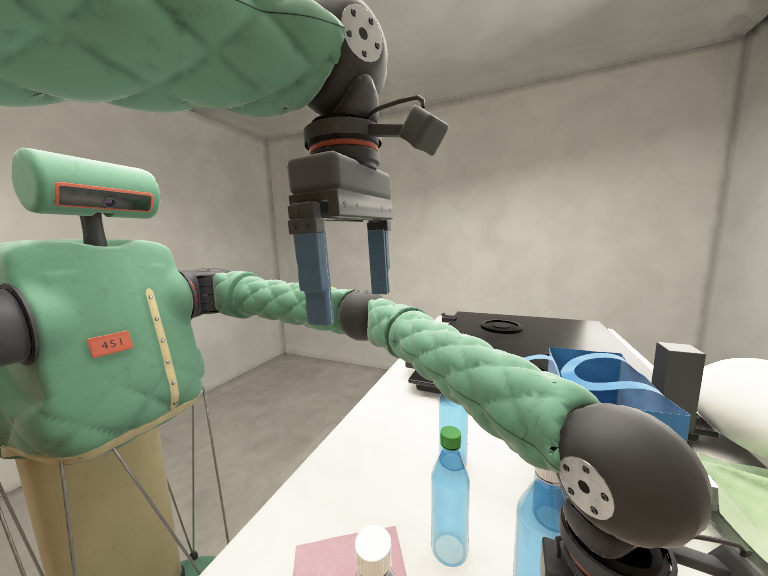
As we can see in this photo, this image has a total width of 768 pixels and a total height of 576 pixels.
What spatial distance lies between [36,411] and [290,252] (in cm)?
296.9

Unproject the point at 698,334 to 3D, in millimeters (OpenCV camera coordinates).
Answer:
(2247, 332, 2056)

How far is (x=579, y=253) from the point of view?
2262 millimetres

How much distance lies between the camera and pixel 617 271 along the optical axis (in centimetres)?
218.4

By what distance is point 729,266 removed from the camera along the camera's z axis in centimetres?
181.4

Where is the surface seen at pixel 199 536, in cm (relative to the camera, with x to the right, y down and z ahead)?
(-89.0, 119.8, 138.8)

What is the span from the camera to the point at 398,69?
6.528 feet

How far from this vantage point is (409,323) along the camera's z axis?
18.58 inches

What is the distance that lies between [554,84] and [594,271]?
144.5 centimetres

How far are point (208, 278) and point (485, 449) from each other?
0.87 m

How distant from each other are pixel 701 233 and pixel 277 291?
276.4 cm

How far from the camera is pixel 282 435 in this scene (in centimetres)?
210.3

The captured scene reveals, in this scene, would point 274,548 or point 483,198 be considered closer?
point 274,548

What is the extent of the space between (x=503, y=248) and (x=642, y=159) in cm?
107.2

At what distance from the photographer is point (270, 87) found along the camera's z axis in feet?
0.66

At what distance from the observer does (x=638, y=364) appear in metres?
1.05

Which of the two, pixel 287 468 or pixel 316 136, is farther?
pixel 287 468

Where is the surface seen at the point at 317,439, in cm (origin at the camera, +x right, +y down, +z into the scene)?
(-47.4, 107.9, 205.0)

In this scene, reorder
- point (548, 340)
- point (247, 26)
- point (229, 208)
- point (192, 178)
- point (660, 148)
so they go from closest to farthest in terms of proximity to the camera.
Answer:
1. point (247, 26)
2. point (548, 340)
3. point (660, 148)
4. point (192, 178)
5. point (229, 208)

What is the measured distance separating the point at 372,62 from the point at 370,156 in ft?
0.22

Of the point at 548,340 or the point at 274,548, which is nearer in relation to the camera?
the point at 274,548

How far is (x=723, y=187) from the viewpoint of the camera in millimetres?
1891

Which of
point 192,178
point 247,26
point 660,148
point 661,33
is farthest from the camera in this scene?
point 192,178
